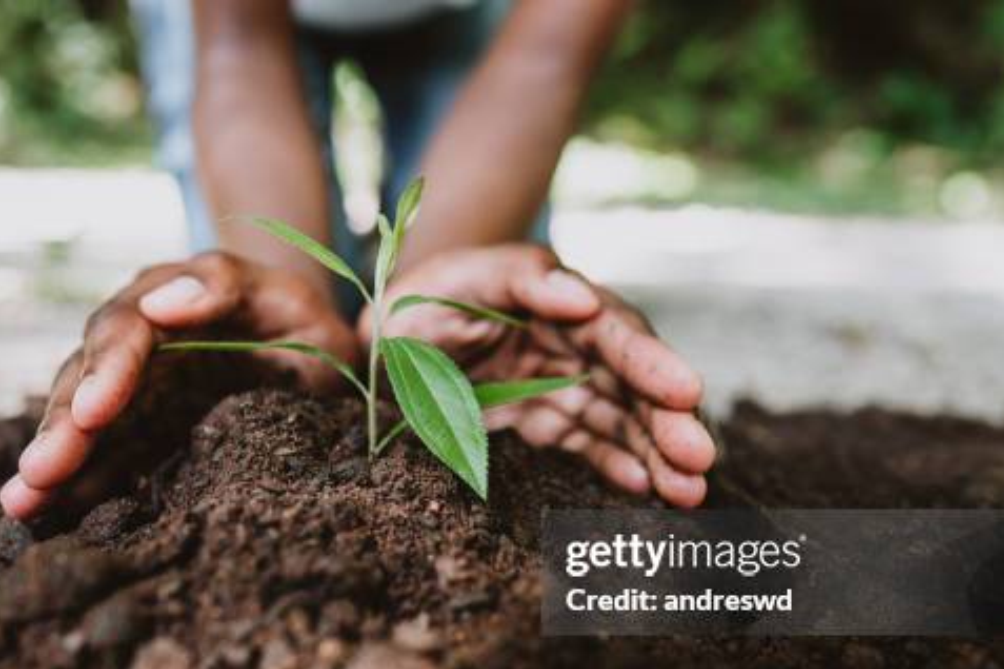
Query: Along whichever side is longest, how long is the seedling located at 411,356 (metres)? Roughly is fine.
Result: I make the seedling located at 411,356 about 0.13 m.
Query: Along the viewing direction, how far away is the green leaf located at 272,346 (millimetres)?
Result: I'd say 606 mm.
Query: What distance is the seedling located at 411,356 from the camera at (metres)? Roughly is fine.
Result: The seedling located at 411,356 sits about 0.61 m away.
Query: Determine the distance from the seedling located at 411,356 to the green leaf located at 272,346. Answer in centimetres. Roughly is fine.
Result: Approximately 6 cm.
